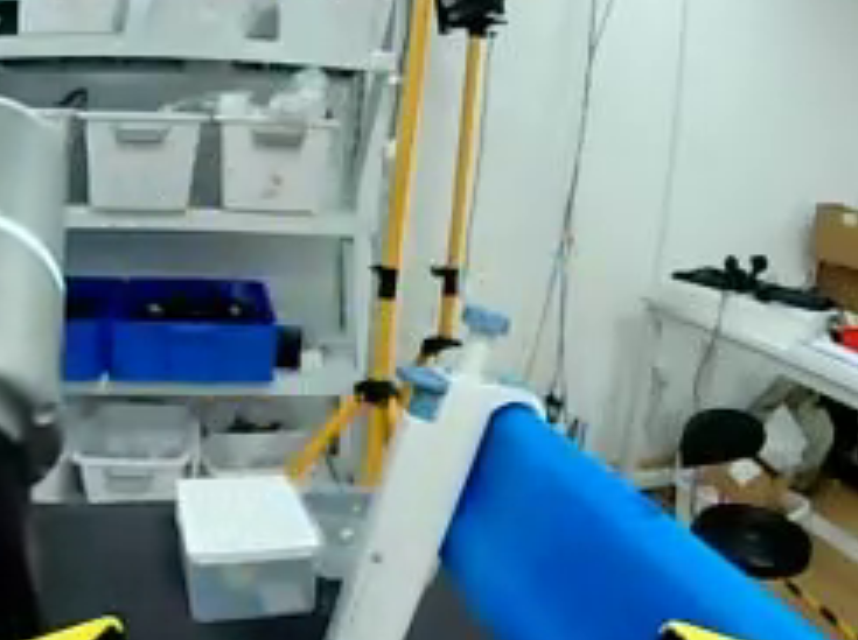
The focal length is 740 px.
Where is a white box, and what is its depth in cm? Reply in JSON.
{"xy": [246, 526], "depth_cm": 56.7}
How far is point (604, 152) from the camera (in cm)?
255.1
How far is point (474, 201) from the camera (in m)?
2.449
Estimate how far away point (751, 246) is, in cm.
286.5
